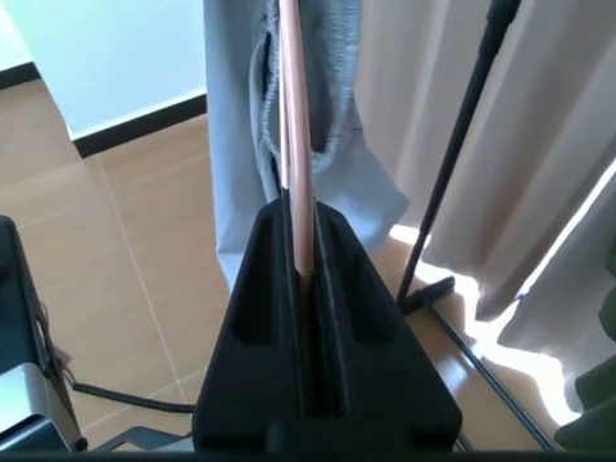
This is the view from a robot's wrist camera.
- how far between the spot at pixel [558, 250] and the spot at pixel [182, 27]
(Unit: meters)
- 1.55 m
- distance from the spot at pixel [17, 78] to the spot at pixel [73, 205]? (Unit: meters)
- 1.04 m
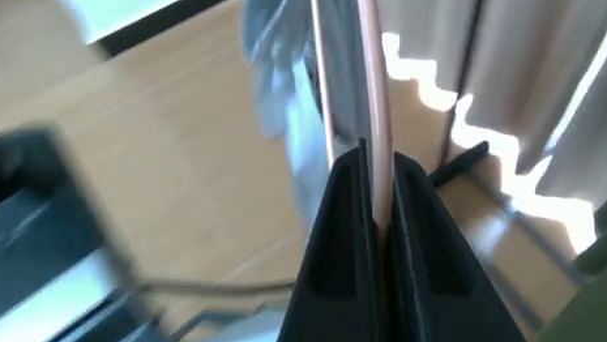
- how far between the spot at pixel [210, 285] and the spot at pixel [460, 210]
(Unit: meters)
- 0.70 m
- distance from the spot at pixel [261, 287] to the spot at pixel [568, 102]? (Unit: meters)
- 0.86 m
